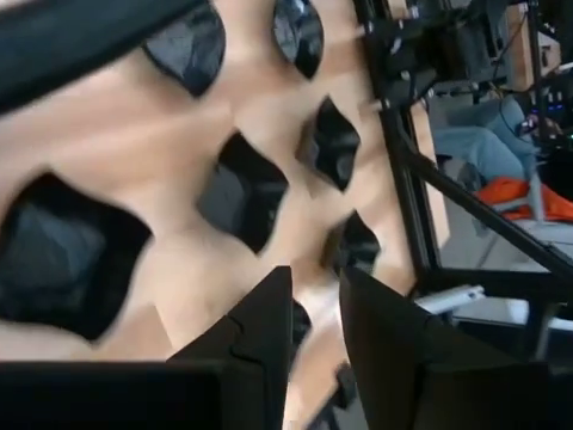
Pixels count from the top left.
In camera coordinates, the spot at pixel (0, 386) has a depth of 1.4 in.
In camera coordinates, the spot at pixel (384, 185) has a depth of 23.7 in.
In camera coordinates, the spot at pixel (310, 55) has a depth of 17.1 in.
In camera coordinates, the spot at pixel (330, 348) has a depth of 18.8 in.
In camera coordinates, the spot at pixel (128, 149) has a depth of 11.8 in.
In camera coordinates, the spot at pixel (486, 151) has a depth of 72.3 in.
